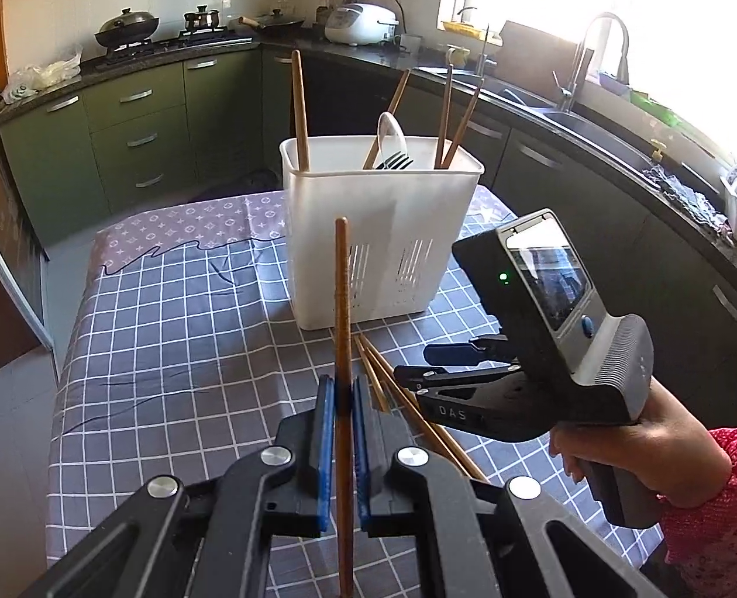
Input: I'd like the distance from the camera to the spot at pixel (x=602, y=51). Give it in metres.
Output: 0.895 metres
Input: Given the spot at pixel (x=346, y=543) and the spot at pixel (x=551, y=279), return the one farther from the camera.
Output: The spot at pixel (x=551, y=279)
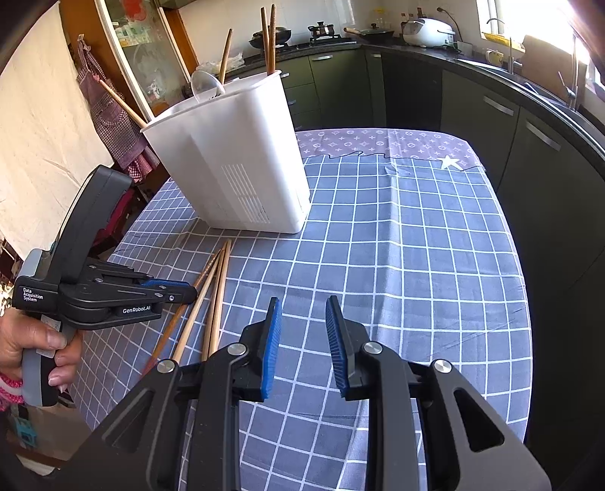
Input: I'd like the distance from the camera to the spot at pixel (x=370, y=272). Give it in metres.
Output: 0.201 metres
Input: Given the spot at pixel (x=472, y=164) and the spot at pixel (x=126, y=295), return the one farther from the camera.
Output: The spot at pixel (x=472, y=164)
